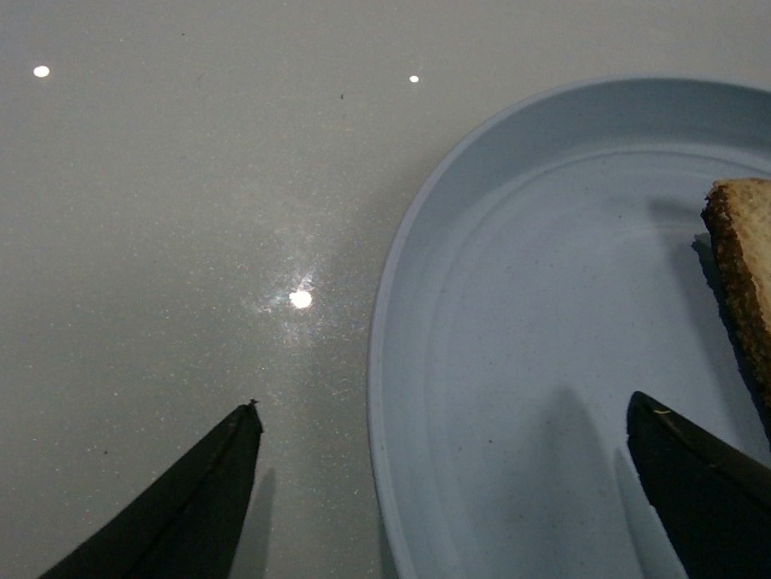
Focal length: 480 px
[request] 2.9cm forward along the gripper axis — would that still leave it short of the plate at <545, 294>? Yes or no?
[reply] yes
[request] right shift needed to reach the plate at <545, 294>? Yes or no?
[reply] yes
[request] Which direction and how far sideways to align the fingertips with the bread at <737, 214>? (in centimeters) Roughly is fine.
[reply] right: 8
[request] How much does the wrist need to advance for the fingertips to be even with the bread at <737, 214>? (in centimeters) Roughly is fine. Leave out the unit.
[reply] 4
